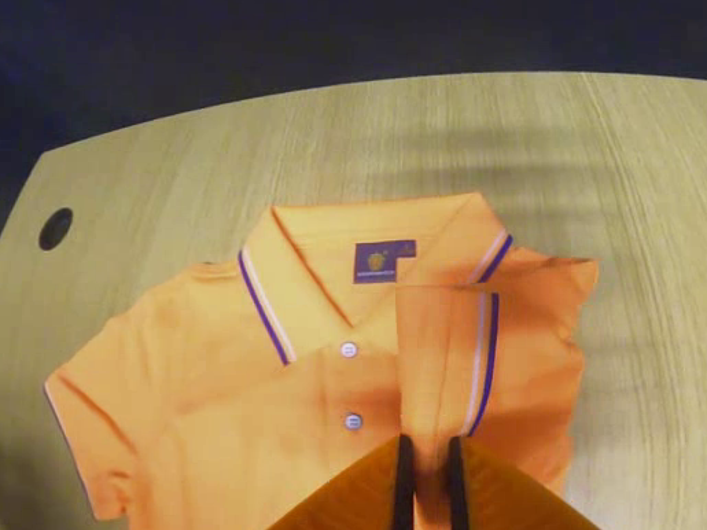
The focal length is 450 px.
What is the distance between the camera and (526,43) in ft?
1.004

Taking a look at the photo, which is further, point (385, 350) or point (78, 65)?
point (78, 65)

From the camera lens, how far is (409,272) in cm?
27.1

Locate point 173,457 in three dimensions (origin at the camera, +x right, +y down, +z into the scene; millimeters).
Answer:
(-124, 142, 249)

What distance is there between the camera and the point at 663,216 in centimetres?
25.2

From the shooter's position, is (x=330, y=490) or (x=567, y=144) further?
(x=567, y=144)

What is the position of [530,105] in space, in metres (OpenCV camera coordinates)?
(0.147, -0.156, 0.330)

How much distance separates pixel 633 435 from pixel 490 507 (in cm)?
15.4

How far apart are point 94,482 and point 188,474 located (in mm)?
99

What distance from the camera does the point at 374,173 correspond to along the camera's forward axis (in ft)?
1.086

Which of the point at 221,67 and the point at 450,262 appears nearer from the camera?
the point at 450,262

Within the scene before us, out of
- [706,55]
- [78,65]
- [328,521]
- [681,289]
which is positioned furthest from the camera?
[78,65]

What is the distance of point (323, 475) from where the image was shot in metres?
0.210

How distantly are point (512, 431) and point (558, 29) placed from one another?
13.25 inches

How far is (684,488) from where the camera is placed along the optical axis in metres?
0.165

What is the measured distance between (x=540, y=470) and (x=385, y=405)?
0.308 feet

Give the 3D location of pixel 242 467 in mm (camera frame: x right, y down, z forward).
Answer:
(-68, 131, 225)

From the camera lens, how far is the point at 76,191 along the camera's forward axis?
0.435 metres

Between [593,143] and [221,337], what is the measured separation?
1.041 ft

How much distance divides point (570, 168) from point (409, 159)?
124 millimetres

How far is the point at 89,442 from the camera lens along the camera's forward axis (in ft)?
0.879

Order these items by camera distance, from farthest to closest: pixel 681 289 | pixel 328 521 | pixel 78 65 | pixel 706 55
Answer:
pixel 78 65
pixel 706 55
pixel 681 289
pixel 328 521

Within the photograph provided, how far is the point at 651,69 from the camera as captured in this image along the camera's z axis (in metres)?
0.297
